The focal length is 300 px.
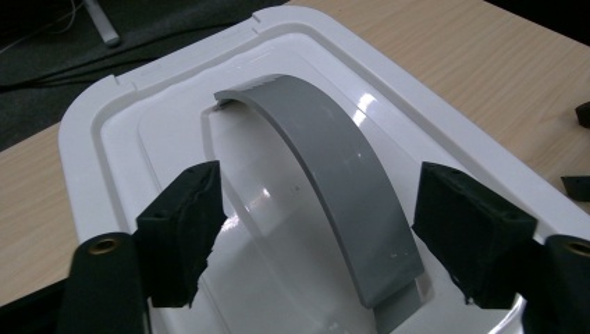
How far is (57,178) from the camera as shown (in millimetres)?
294

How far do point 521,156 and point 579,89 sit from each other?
0.406ft

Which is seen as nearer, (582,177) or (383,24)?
(582,177)

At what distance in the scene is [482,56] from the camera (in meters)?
0.354

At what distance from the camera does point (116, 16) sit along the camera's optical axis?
155.2 centimetres

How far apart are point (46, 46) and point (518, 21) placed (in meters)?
1.861

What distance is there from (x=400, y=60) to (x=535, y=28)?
0.183m

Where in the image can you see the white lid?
[444, 131]

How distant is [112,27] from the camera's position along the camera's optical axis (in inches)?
56.86

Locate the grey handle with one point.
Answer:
(327, 167)

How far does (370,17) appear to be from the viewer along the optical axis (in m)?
0.401

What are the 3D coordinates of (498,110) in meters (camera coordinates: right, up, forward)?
(0.214, 0.058, 0.311)

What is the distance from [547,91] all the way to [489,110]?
74 millimetres

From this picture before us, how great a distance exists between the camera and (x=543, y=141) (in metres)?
0.289

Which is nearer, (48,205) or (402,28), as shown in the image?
(48,205)

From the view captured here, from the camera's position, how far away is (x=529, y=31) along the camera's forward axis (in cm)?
37.2

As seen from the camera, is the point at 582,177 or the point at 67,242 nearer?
the point at 582,177

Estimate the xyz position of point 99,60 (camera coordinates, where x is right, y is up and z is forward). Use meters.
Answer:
(-0.887, 0.484, 1.365)

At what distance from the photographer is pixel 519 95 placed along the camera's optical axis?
321 mm
